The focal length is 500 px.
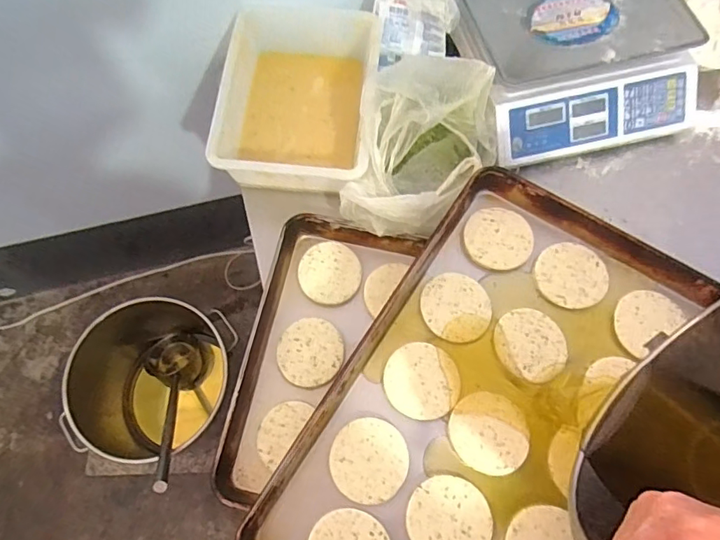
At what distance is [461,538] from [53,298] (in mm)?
1402

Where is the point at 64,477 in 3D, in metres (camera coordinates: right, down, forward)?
(-0.812, 0.571, 1.320)

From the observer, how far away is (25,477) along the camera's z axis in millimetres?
1303

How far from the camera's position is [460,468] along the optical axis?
2.000ft

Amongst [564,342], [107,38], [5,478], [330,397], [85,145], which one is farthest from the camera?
[5,478]

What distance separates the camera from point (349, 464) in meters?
0.596

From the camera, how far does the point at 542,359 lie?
0.654 metres

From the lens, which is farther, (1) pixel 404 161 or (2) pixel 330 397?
(1) pixel 404 161

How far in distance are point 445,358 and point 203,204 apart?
3.074ft

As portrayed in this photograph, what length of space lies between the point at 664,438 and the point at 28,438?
151.0 centimetres

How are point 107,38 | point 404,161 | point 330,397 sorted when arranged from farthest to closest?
point 107,38 → point 404,161 → point 330,397

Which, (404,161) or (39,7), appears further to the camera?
(39,7)

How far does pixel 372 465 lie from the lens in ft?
1.959

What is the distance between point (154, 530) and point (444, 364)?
3.584ft

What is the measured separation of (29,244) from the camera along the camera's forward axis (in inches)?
50.62

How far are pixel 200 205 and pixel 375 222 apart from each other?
81.2 centimetres

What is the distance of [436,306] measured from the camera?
668mm

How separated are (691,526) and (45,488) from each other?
1526 millimetres

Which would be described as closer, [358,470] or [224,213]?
[358,470]

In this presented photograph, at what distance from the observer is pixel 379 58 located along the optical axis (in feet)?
2.675

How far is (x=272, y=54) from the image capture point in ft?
2.809

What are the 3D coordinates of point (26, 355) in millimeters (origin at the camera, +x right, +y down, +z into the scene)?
(-996, 256, 1427)

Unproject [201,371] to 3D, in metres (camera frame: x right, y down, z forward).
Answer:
(-0.459, 0.293, 1.413)
